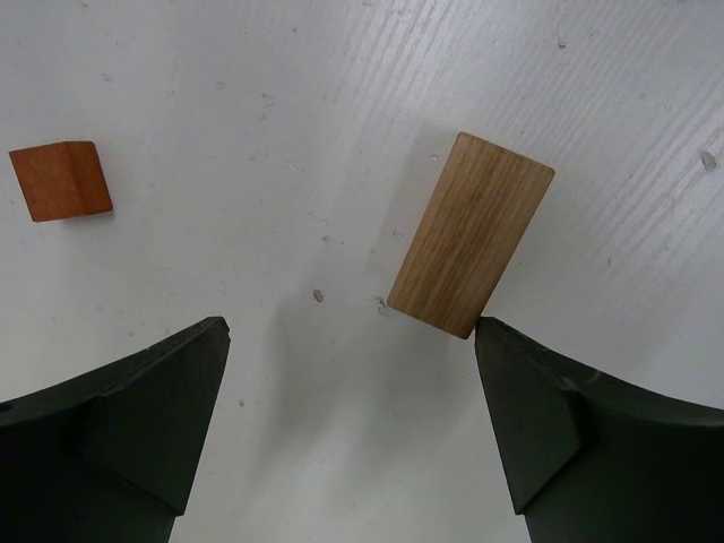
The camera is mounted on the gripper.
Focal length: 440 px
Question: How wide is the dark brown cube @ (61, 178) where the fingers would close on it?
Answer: Around 0.032 m.

